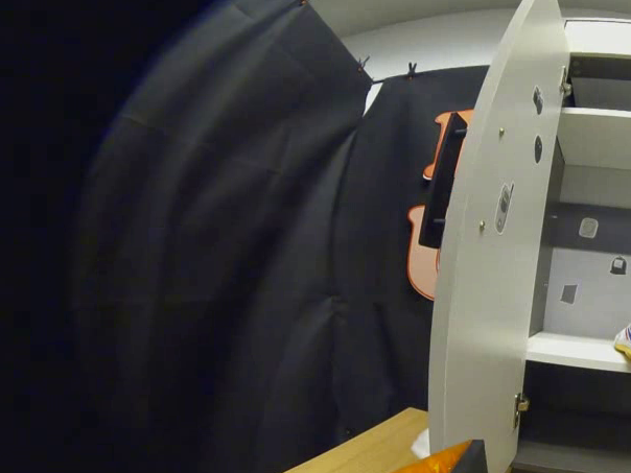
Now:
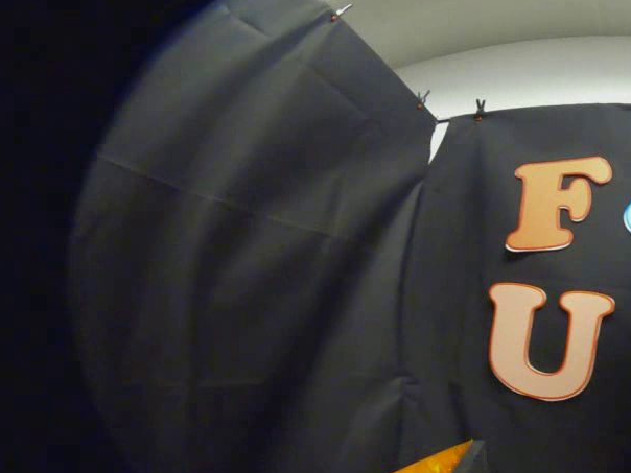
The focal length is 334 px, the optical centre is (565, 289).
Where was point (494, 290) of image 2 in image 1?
[412, 214]
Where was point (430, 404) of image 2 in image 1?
[358, 321]
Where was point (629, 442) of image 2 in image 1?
hidden
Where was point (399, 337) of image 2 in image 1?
[331, 260]
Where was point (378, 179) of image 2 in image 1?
[320, 129]
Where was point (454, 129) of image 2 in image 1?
[387, 88]
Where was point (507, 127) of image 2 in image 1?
[432, 85]
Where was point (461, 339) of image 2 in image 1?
[383, 262]
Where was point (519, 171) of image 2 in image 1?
[439, 118]
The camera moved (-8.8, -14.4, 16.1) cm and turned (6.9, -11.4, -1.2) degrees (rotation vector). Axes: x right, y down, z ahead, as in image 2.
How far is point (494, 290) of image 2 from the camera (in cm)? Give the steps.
Same point in image 1: (412, 214)
Lens distortion: too large to triangulate
Depth ~ 86.3 cm
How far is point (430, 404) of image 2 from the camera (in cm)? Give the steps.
Same point in image 1: (358, 321)
Lens distortion: too large to triangulate
Depth ~ 81.5 cm
